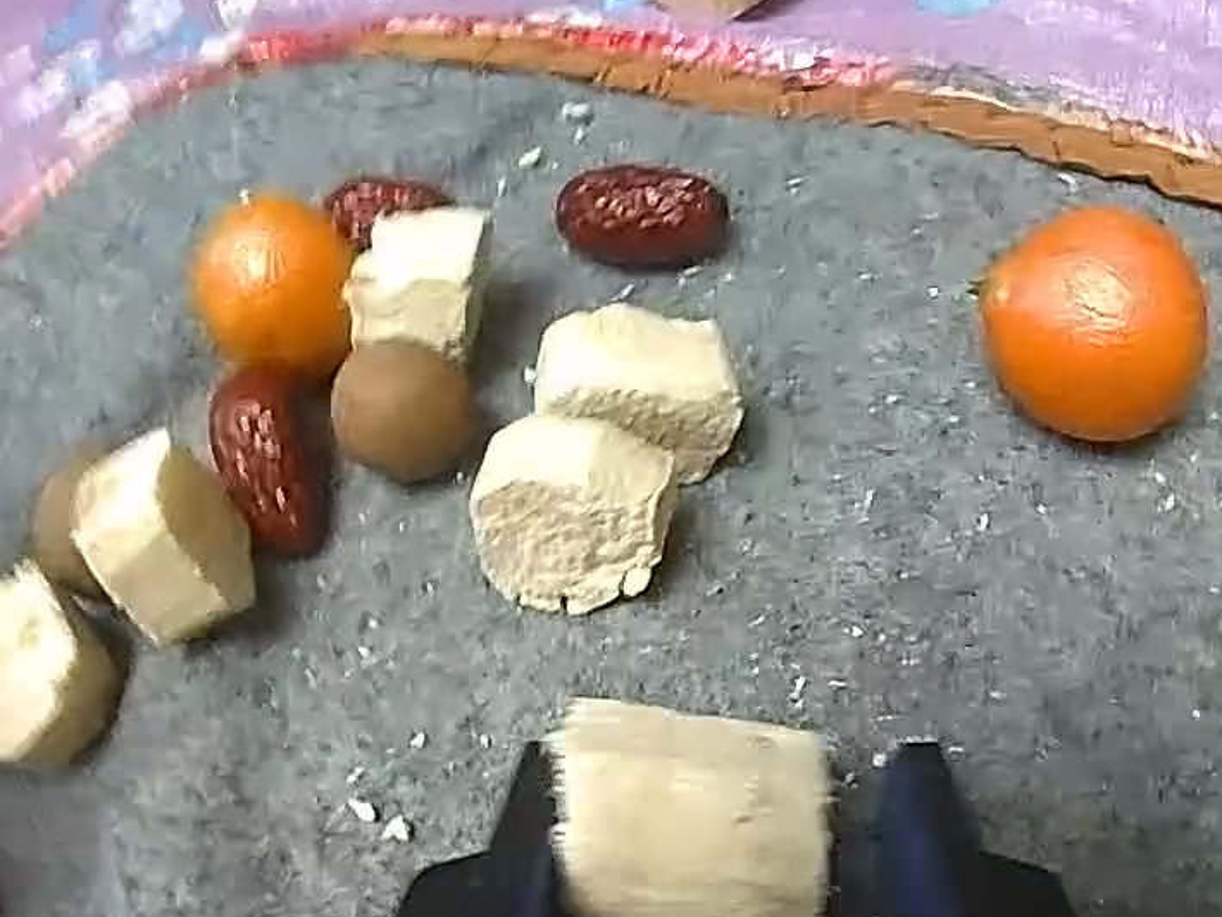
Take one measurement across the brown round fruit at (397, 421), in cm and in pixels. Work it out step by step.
Real span ≈ 1.9 cm
Edges: (374, 468), (433, 351)
Apparent span = √((433 − 374)² + (468 − 351)²) = 131 px
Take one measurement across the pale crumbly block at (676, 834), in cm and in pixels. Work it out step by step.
Real span ≈ 2.7 cm
Edges: (559, 818), (828, 856)
Apparent span = √((828 − 559)² + (856 − 818)²) = 272 px
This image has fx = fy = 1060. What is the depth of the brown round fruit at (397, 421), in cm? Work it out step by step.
Distance from the camera = focal length × real span / apparent span = 1060 × 1.9 / 131 = 15.4 cm
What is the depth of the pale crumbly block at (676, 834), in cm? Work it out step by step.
Distance from the camera = focal length × real span / apparent span = 1060 × 2.7 / 272 = 10.5 cm
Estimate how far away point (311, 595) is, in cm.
14.9
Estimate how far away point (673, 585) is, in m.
0.148
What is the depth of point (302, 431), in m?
0.158
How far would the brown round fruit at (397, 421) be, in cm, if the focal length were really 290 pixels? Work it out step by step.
Distance from the camera = focal length × real span / apparent span = 290 × 1.9 / 131 = 4.2 cm
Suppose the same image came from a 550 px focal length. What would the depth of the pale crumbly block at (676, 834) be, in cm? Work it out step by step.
Distance from the camera = focal length × real span / apparent span = 550 × 2.7 / 272 = 5.5 cm
